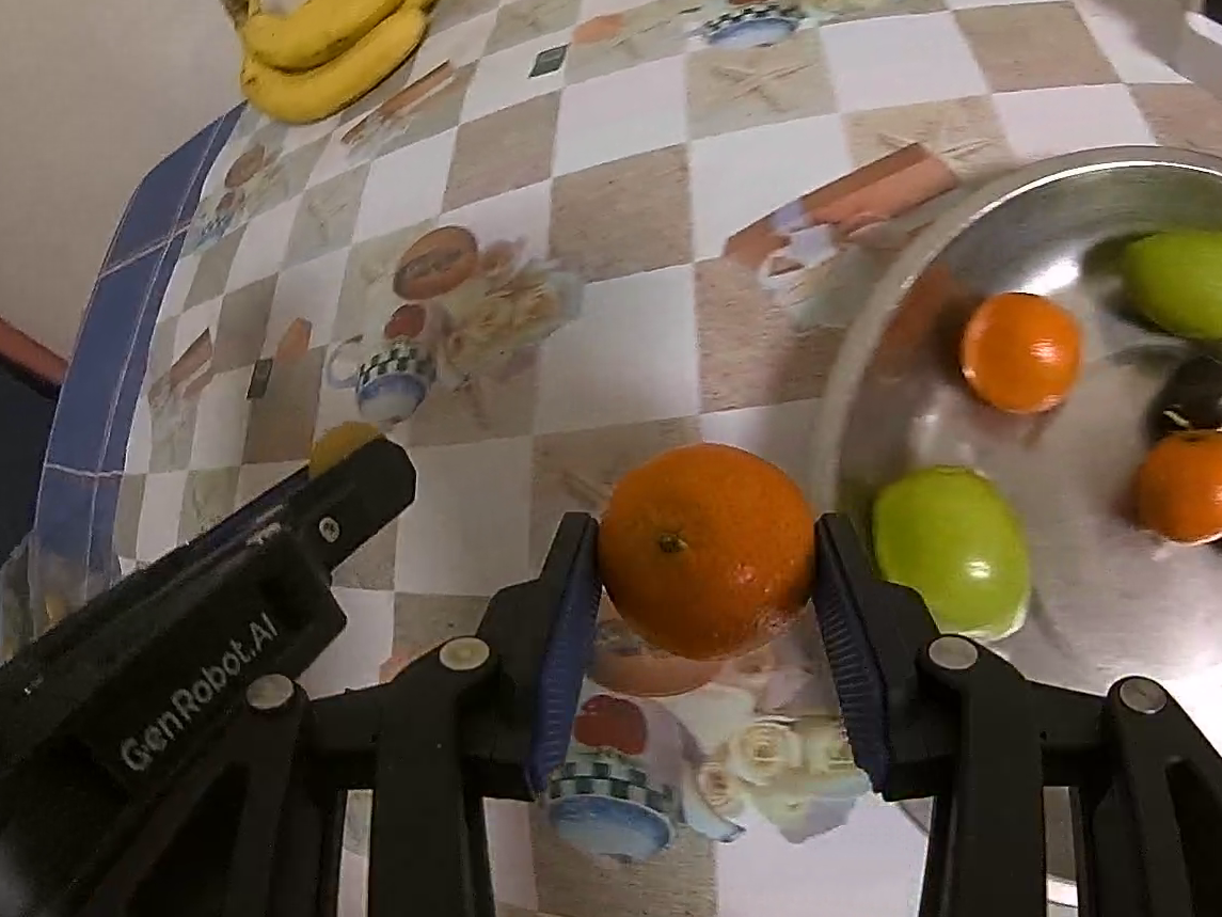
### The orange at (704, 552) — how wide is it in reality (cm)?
3.6 cm.

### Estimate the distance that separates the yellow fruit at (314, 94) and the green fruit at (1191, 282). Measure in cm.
51.3 cm.

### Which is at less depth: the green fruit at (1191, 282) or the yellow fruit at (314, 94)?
The green fruit.

